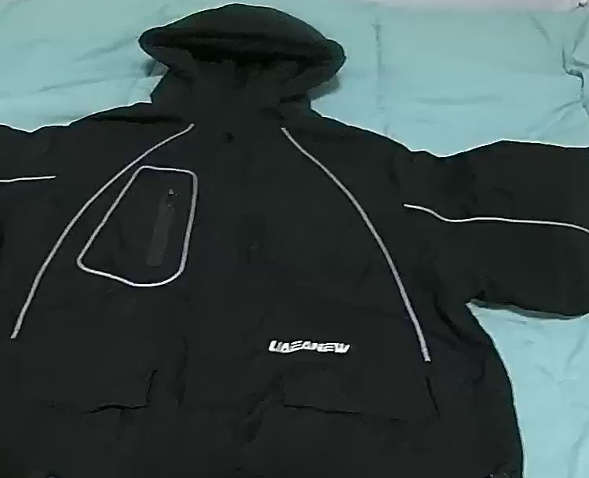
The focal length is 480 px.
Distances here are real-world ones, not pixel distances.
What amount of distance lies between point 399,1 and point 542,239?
0.675m

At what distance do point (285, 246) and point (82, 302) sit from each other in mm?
207

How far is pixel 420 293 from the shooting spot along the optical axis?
1.577 ft

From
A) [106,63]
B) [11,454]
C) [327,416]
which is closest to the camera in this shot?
[11,454]

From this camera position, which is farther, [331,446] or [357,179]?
[357,179]

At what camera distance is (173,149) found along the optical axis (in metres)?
0.566

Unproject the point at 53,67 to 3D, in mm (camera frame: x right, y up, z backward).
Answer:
(-374, 293, -673)

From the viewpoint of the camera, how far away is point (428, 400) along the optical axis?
1.292 feet

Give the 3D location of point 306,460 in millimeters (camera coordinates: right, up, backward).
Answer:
(10, -166, -338)

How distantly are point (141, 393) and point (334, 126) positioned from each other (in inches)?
16.88

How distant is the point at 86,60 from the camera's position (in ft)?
2.274

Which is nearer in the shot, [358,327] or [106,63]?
[358,327]

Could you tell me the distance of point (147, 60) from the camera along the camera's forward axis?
720 mm

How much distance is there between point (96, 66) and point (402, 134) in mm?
477

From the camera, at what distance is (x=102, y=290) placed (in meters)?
0.419

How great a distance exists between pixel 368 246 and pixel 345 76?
36.9 cm

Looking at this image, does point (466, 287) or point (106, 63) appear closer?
point (466, 287)

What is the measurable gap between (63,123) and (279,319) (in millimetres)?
409

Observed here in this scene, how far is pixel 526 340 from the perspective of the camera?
474 mm

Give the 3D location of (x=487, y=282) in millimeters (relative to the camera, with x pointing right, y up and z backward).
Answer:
(206, -40, -489)

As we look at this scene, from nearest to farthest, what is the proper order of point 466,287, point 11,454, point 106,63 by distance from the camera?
point 11,454 → point 466,287 → point 106,63

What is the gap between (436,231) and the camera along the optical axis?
1.714 feet

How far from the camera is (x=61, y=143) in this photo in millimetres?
544
